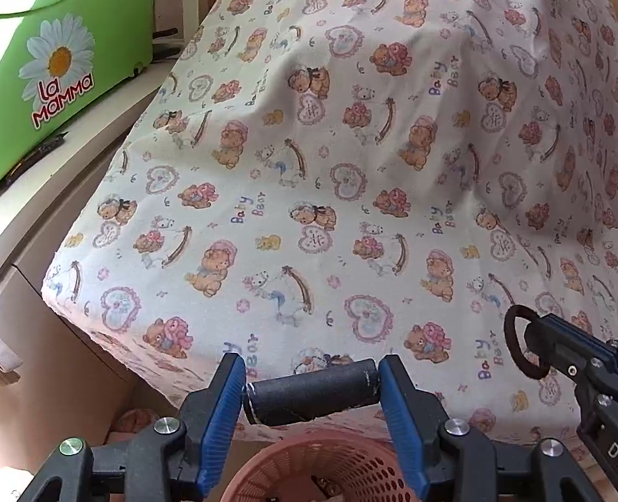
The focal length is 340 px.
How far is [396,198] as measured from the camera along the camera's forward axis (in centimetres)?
29.4

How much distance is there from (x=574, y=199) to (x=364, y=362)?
1.062ft

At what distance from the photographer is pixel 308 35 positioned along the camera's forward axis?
0.253 m

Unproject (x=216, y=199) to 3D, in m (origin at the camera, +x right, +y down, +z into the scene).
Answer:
(-0.077, -0.044, 0.274)

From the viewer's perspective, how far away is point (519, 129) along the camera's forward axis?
25.3cm

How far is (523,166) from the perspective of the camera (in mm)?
271

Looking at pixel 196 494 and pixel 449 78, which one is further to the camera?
pixel 449 78

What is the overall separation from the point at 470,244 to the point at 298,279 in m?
0.158

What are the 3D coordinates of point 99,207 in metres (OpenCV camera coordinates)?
(-0.180, -0.040, 0.249)

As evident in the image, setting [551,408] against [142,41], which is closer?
[551,408]

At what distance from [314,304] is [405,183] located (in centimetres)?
14.6

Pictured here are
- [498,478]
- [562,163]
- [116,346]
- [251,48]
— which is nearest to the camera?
[498,478]

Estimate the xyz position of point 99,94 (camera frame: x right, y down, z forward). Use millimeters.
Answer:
(-271, -209, 343)

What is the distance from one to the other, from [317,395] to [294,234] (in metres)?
0.160

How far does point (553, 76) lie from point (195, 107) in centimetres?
36.3

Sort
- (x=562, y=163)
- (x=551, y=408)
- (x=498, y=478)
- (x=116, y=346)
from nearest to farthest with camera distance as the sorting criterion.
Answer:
(x=498, y=478)
(x=551, y=408)
(x=116, y=346)
(x=562, y=163)

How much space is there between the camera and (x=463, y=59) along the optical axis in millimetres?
230

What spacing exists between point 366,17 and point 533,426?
0.352m

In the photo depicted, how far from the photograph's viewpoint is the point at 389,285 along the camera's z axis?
0.235m

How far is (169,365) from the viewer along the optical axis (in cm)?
22.6

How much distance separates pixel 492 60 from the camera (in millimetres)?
225

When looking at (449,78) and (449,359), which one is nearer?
(449,359)

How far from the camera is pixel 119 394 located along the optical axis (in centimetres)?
46.5
